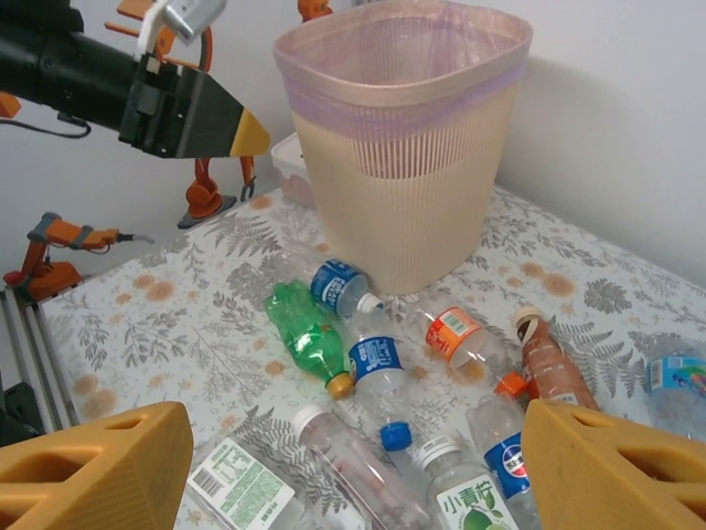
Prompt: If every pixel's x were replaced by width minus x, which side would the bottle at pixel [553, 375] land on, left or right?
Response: Left

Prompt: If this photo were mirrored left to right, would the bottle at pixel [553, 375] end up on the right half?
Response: No

